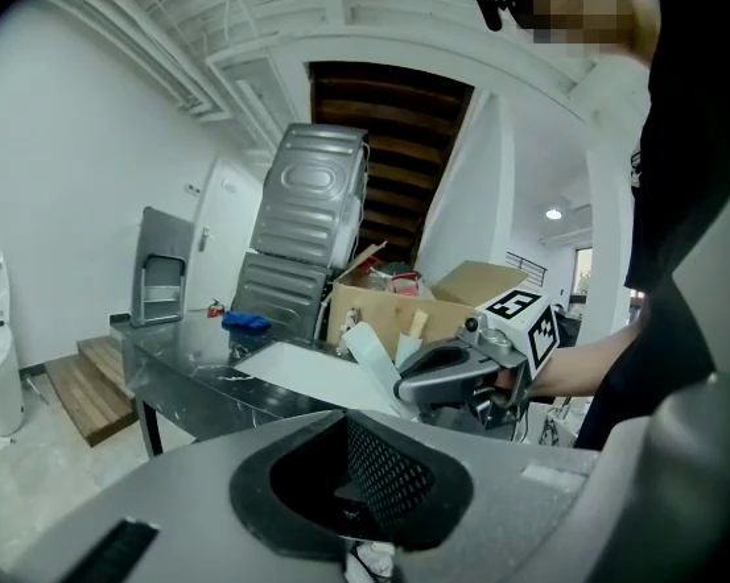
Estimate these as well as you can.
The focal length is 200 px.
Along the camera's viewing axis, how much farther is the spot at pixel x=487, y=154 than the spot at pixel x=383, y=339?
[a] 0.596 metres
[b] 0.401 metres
[b]

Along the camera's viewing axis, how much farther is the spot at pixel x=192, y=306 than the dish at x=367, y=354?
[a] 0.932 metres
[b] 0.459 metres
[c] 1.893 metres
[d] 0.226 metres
[c]

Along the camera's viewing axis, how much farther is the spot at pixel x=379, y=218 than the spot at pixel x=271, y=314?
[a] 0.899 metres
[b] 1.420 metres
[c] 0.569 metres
[b]

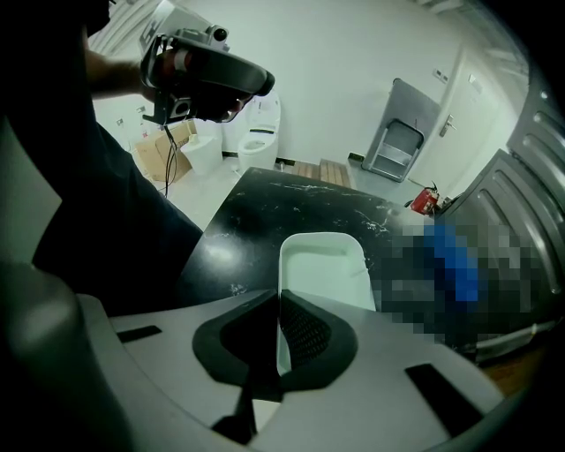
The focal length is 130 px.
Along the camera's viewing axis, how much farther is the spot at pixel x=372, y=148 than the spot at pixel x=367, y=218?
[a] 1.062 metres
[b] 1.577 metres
[a]

